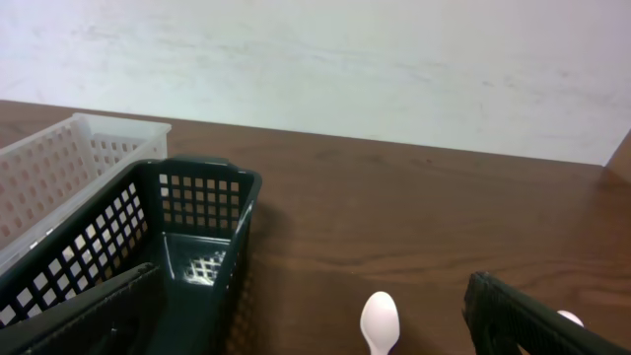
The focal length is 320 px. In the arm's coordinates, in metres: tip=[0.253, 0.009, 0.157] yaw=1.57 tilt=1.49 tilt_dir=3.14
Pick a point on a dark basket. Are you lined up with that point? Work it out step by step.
Dark basket: pixel (197, 217)
Spot straight below the gripper: below the image
Offset right in the image ≈ -0.120 m
Offset up in the image ≈ 0.212 m
Image right, in the arm's axes = (cos(yaw), sin(yaw)) = (cos(1.57), sin(1.57)) = (0.001, 1.000)
Image up, in the arm's axes = (-sin(yaw), cos(yaw)) = (-1.000, 0.001)
Move = offset right * image right + offset up * image up = -0.120 * (0.001, 1.000) + 0.212 * (-1.000, 0.001) = (-0.212, -0.120) m
Goal = tip + move = (0.253, 0.009) + (-0.212, -0.120) = (0.041, -0.111) m
Length of the move = sqrt((-0.212)^2 + (-0.120)^2) = 0.244 m
Lined up (within 0.02 m)? 0.244 >= 0.02, so no
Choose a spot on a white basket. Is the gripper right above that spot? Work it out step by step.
White basket: pixel (59, 169)
Spot straight below the gripper: below the image
Offset right in the image ≈ -0.276 m
Offset up in the image ≈ 0.239 m
Image right, in the arm's axes = (cos(yaw), sin(yaw)) = (cos(1.57), sin(1.57)) = (0.001, 1.000)
Image up, in the arm's axes = (-sin(yaw), cos(yaw)) = (-1.000, 0.001)
Move = offset right * image right + offset up * image up = -0.276 * (0.001, 1.000) + 0.239 * (-1.000, 0.001) = (-0.239, -0.276) m
Goal = tip + move = (0.253, 0.009) + (-0.239, -0.276) = (0.014, -0.267) m
Length of the move = sqrt((-0.239)^2 + (-0.276)^2) = 0.365 m
Lined up (within 0.02 m)? 0.365 >= 0.02, so no
